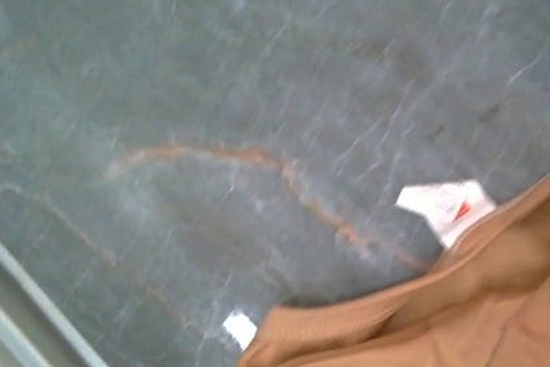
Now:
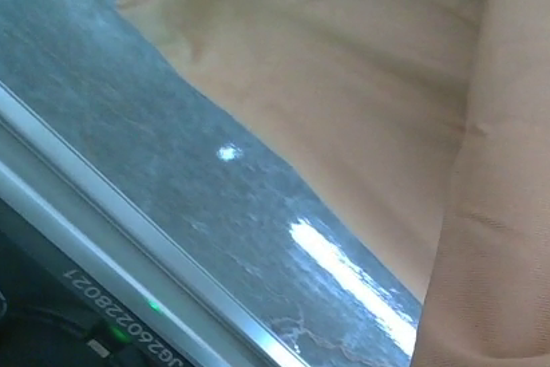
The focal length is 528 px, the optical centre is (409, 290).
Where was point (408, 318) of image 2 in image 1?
out of view
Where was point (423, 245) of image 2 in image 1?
out of view
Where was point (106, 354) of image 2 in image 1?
out of view
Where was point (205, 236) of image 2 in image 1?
out of view
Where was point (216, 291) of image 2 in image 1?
out of view
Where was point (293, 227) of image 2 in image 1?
out of view
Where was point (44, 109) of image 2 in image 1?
out of view
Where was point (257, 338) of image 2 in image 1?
out of view
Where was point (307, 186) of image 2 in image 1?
out of view
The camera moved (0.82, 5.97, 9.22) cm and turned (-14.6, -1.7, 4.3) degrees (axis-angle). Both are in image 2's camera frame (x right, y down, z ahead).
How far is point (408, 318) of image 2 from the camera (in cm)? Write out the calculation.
In image 1: out of view, so can't triangulate
Estimated depth ~ 17.3 cm
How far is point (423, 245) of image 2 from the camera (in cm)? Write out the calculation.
In image 1: out of view, so can't triangulate
Estimated depth ~ 16.4 cm
